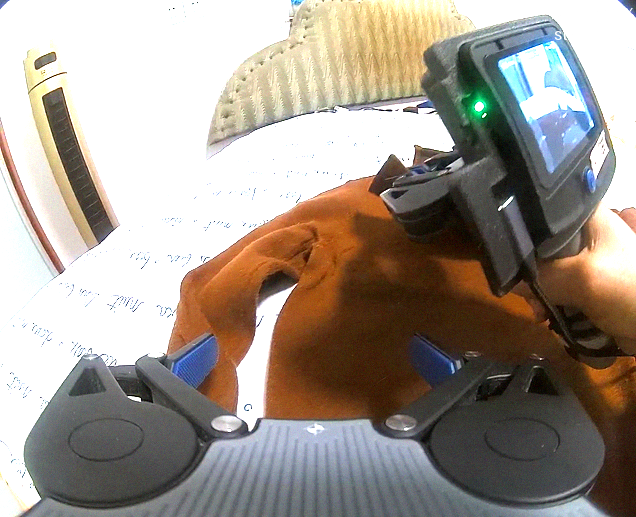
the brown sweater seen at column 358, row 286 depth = 9.0 in
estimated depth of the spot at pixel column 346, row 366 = 6.9 in
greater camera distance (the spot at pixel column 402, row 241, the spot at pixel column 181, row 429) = The spot at pixel column 402, row 241
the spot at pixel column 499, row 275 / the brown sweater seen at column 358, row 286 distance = 5.6 in
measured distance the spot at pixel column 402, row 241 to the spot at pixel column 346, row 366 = 5.2 in
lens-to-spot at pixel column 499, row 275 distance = 3.5 in
